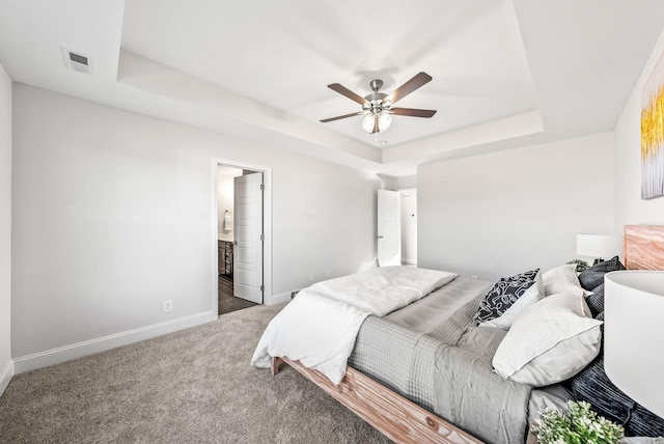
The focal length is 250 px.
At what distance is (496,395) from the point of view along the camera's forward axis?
1065mm

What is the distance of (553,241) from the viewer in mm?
3408

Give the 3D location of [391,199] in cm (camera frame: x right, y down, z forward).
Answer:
(137, -51, 585)

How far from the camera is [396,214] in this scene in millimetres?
5996

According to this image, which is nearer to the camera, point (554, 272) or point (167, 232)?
point (554, 272)

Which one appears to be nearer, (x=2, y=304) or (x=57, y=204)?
(x=2, y=304)

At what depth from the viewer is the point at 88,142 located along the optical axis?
7.74 ft

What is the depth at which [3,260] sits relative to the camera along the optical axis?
1897mm

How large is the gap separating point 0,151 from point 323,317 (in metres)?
2.59

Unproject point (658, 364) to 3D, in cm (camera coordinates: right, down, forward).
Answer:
(62, 27, 48)

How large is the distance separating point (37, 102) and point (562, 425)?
150 inches

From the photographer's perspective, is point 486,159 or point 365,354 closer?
point 365,354

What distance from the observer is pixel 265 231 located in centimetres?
374

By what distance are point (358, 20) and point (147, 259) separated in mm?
2934

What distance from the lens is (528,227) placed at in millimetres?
3596

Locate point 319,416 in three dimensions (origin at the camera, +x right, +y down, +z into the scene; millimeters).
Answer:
(-83, 1250, 1633)

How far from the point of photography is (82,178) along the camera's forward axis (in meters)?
2.33

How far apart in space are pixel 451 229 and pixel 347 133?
7.85ft

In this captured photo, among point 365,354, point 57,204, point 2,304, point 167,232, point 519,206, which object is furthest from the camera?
point 519,206

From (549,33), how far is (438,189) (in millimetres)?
3149

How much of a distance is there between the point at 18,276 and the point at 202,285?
1.46 metres

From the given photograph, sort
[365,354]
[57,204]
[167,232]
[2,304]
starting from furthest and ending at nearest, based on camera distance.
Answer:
[167,232] > [57,204] > [2,304] > [365,354]

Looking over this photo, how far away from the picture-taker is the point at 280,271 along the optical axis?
12.7 feet
